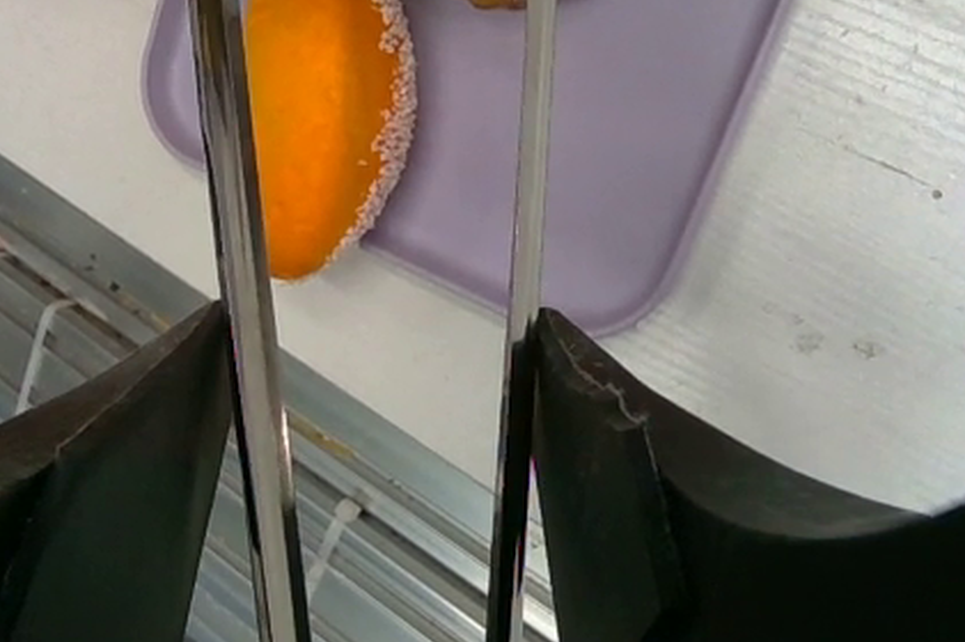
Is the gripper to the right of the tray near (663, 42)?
No

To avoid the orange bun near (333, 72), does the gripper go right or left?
right

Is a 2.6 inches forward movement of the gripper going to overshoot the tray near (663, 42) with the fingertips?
No

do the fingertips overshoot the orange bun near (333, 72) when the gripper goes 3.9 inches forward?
No

